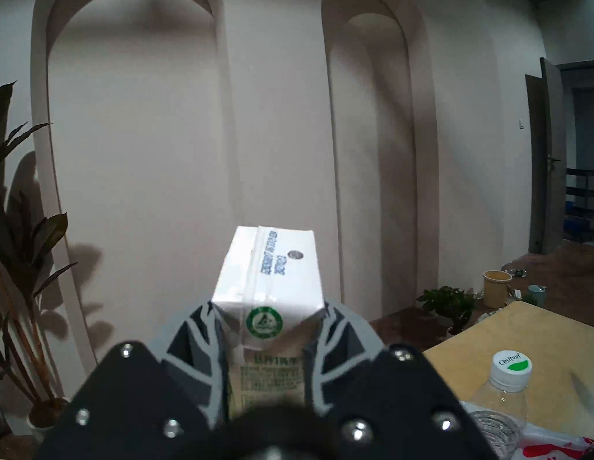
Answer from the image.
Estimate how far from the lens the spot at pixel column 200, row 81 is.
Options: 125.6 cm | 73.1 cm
125.6 cm
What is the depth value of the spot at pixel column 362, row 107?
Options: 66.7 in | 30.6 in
66.7 in
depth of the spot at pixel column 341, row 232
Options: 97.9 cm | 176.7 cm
176.7 cm
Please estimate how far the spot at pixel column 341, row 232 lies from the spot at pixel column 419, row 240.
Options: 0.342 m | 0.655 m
0.655 m
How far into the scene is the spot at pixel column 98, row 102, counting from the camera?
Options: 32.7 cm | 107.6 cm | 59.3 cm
107.6 cm
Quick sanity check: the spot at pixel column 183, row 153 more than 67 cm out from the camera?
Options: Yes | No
Yes
